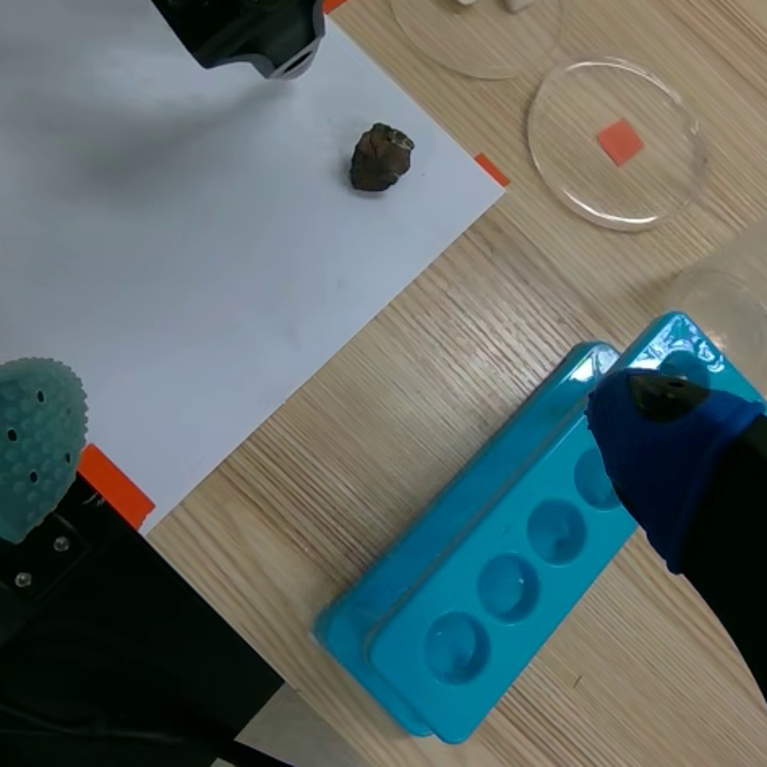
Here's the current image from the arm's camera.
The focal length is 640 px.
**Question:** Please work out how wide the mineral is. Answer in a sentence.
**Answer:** From the image, the width of the mineral is estimated at 2.4 centimetres.

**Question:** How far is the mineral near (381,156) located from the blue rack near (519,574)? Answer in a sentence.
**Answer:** A straight line from the mineral to the blue rack would be 17.3 centimetres long.

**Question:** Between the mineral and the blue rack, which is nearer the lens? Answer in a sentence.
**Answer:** The nearer to the camera, of the blue rack and the mineral, is the blue rack.

